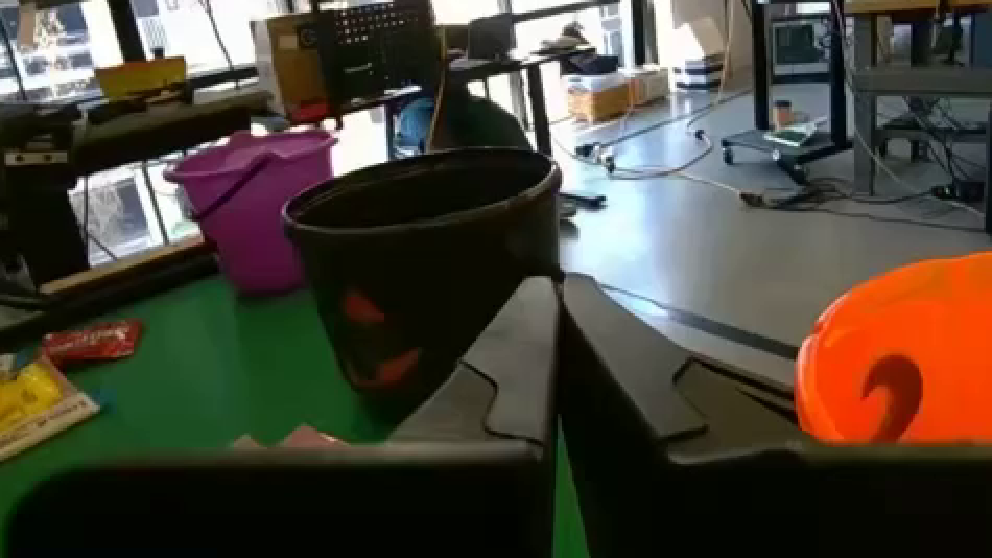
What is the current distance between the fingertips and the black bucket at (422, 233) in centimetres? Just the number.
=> 24.7
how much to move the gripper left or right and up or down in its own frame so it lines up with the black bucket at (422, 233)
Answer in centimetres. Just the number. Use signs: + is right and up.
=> [-5.0, -8.9]
